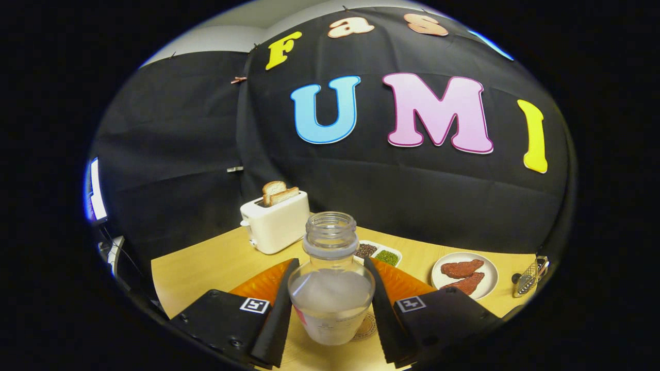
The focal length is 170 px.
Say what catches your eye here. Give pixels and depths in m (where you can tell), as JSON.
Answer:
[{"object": "wooden table", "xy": [206, 263], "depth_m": 0.377}, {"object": "round tan coaster", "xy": [367, 326]}, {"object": "white plate", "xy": [489, 268]}, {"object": "clear open-mouthed bottle", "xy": [330, 281]}, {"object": "white toaster", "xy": [275, 220], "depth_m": 0.440}, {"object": "wire utensil", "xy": [528, 281]}]

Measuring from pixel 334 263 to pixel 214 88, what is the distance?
129.3cm

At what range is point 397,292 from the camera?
80 millimetres

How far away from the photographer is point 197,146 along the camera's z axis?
2.387ft

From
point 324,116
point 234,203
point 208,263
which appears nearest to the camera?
point 208,263

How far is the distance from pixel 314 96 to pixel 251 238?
2.074ft

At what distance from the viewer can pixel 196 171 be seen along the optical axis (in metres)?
0.759

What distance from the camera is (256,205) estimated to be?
0.442 metres

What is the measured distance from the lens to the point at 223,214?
3.029 feet

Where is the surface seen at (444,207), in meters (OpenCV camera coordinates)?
(0.342, 0.054, 0.444)

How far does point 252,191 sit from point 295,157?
0.509 meters

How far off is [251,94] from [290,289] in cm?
115.2

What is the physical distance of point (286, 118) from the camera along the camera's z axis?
2.230 feet

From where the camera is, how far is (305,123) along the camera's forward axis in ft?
2.061

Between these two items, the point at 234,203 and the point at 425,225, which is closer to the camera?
the point at 425,225

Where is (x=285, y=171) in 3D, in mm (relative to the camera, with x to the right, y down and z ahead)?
(-234, -116, 784)

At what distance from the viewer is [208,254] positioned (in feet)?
1.386

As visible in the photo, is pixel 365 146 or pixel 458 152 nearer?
pixel 458 152
